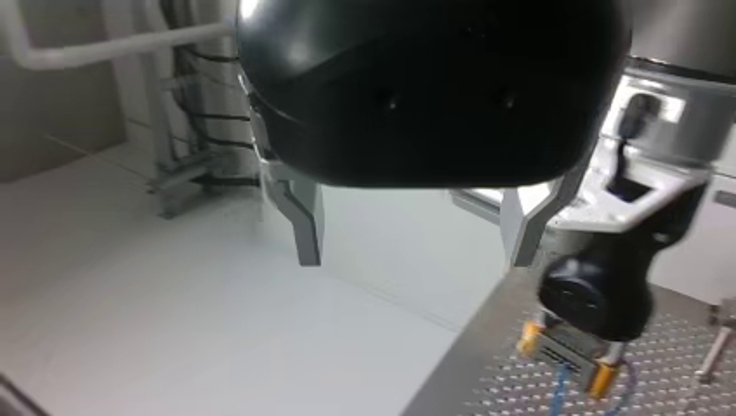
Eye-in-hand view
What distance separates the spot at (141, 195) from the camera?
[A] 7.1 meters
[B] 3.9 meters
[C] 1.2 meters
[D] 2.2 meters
[D]
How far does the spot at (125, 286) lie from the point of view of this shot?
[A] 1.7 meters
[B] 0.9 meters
[A]
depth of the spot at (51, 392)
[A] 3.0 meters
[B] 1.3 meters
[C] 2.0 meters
[B]
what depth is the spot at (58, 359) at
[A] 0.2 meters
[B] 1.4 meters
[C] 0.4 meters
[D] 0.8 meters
[B]
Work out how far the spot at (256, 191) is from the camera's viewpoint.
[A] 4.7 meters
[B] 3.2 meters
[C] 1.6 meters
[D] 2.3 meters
[D]
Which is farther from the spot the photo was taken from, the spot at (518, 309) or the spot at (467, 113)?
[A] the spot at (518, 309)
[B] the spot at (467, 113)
[A]
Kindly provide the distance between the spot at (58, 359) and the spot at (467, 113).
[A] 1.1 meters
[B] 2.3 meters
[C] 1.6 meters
[C]
